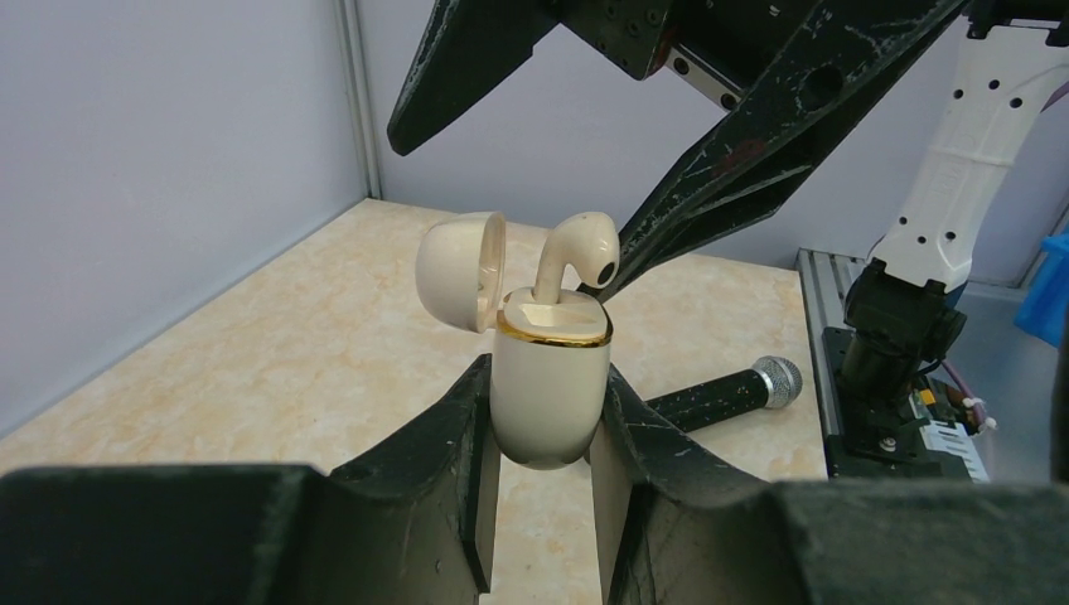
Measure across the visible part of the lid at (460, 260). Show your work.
Real size ≈ 2.1 cm
Edge pixels: (460, 214), (460, 328)
Size in pixels = 328 − 214 = 114 px
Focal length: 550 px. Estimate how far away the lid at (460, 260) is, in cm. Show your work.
Depth = focal length × real size ÷ size in pixels = 550 × 2.1 ÷ 114 = 10.1 cm
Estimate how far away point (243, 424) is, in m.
0.503
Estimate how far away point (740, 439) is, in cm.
50.9
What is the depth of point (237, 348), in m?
0.594
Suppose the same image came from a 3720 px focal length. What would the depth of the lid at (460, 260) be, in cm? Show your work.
Depth = focal length × real size ÷ size in pixels = 3720 × 2.1 ÷ 114 = 68.5 cm
